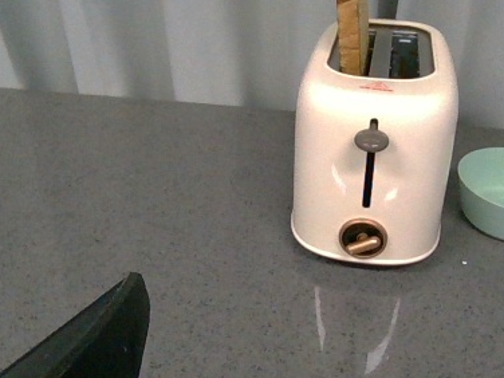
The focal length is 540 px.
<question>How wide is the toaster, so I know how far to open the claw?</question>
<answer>4.7 in</answer>
